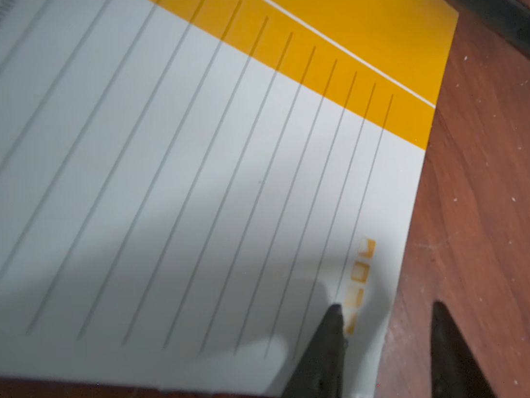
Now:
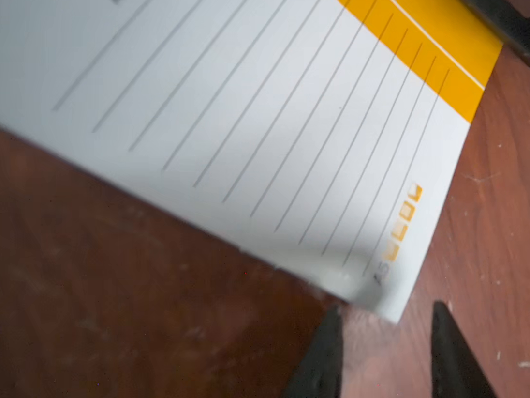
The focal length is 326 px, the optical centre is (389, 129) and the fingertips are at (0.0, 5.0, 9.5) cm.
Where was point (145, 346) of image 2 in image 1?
out of view
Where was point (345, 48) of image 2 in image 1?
[257, 107]
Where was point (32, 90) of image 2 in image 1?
out of view
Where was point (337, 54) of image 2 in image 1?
[248, 117]
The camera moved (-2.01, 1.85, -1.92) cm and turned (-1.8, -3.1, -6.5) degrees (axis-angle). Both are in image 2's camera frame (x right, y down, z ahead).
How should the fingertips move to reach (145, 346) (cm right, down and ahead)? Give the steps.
In image 1: out of view, so can't triangulate
Depth by eye ≈ 8.6 cm
Right of the camera ≈ -6.4 cm
Down from the camera ≈ 5.3 cm
From the fingertips = (right, down, depth) − fingertips = (-6.4, 5.3, 8.6) − (0.0, 5.0, 9.5) = (-6.4, 0.3, -0.9) cm
Would closing now pinch that exact spot? no
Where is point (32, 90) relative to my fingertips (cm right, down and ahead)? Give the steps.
In image 1: out of view, so can't triangulate
Depth by eye ≈ 7.8 cm
Right of the camera = (x − centre x) × depth / focal length = (32 − 389) × 7.8 / 326 = -8.5 cm
Down from the camera = (y − centre y) × depth / focal length = (90 − 129) × 7.8 / 326 = -0.9 cm
From the fingertips = (right, down, depth) − fingertips = (-8.5, -0.9, 7.8) − (0.0, 5.0, 9.5) = (-8.5, -5.9, -1.7) cm
Would closing now pinch that exact spot? no
